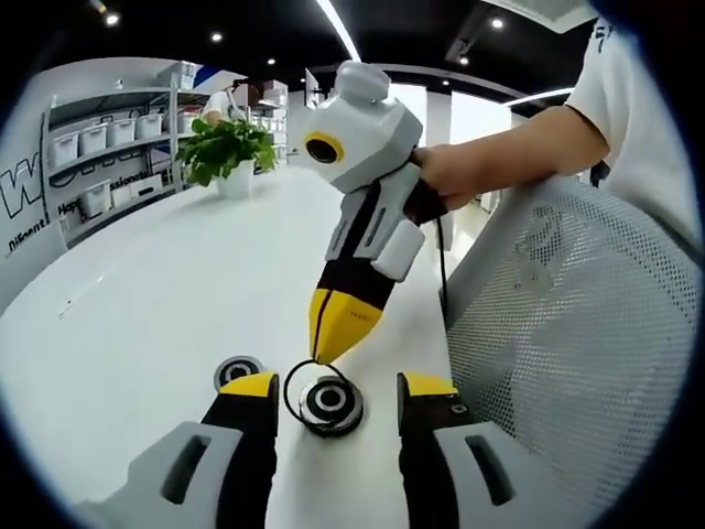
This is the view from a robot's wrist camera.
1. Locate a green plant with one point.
x=226, y=149
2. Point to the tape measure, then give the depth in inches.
Not in view
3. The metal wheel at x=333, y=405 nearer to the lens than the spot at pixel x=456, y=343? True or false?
True
